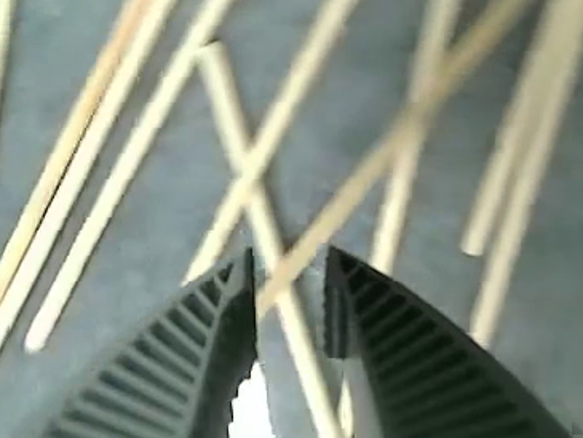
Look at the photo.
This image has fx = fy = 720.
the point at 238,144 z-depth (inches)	8
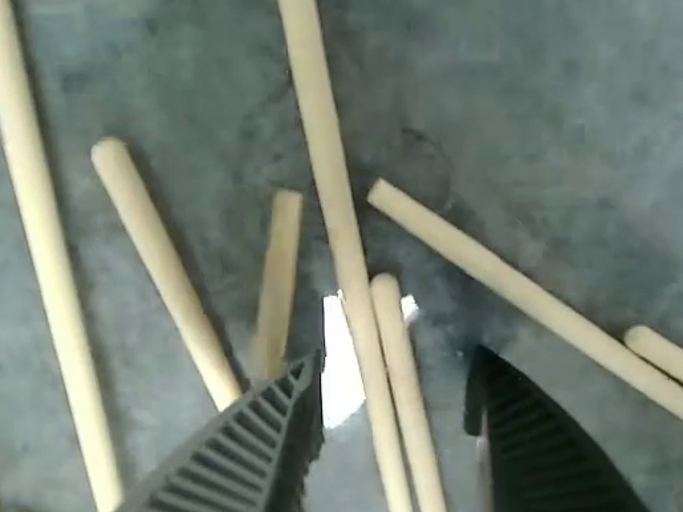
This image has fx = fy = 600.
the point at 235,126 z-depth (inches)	4
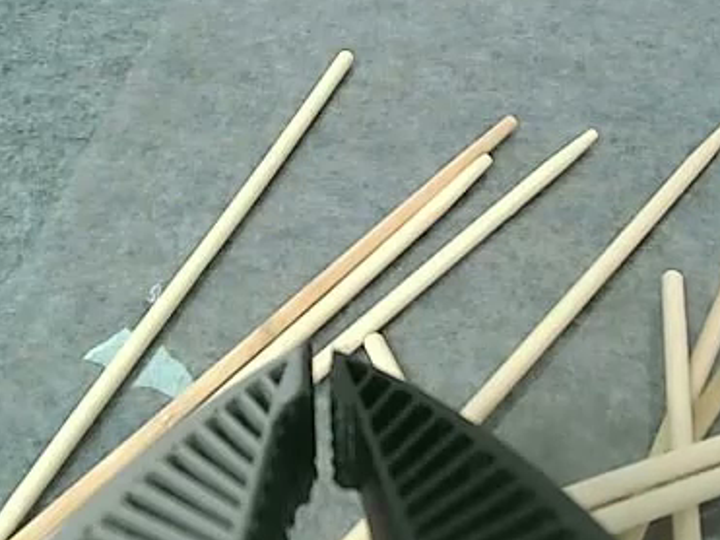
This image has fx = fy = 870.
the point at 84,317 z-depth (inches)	10
